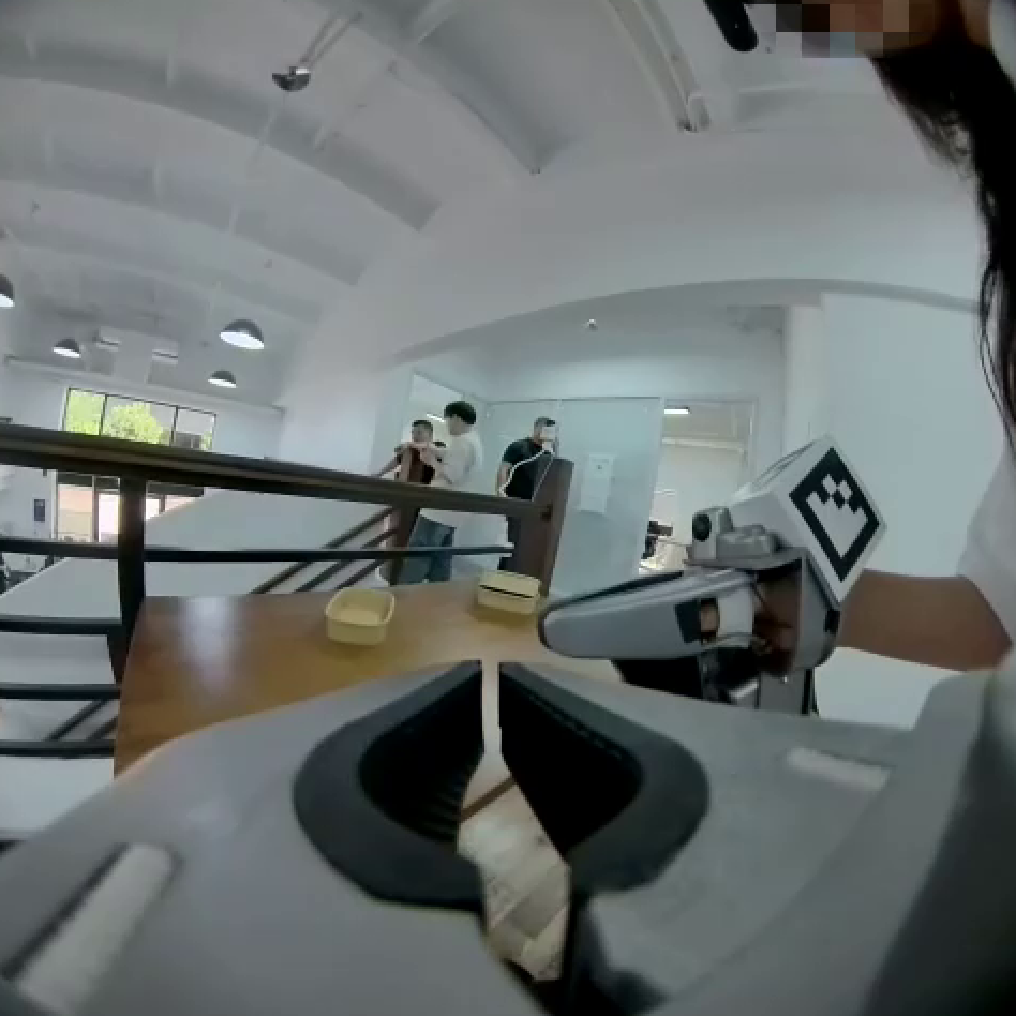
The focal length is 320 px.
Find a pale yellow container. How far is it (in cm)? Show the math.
Pixel: (513, 592)
Opposite edges: (480, 588), (539, 596)
Size in the image = sqrt((539 - 480)^2 + (596 - 588)^2) = 60 px
Actual size: about 16.0 cm
Depth = focal length * actual size / size in the image = 320 * 16.0 / 60 = 85.3 cm
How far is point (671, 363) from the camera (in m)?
2.919
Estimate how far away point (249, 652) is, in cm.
40.0
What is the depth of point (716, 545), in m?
0.165
